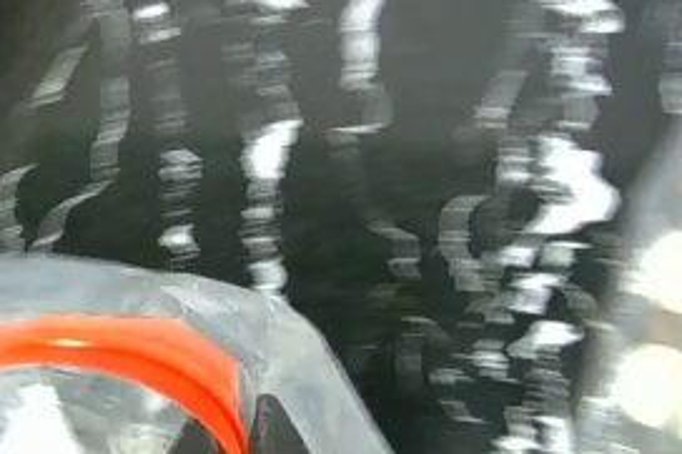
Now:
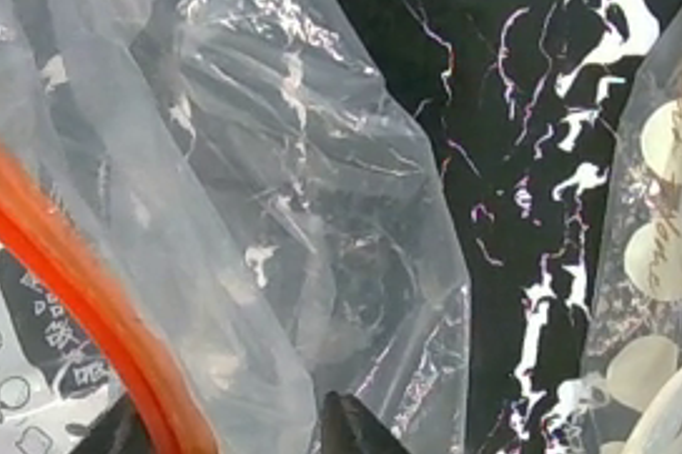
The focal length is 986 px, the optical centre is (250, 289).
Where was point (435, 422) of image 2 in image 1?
out of view
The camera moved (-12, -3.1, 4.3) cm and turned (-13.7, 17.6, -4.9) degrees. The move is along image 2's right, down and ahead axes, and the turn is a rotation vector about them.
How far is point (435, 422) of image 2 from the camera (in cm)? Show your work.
Same point in image 1: out of view, so can't triangulate
Depth by eye ≈ 33.8 cm
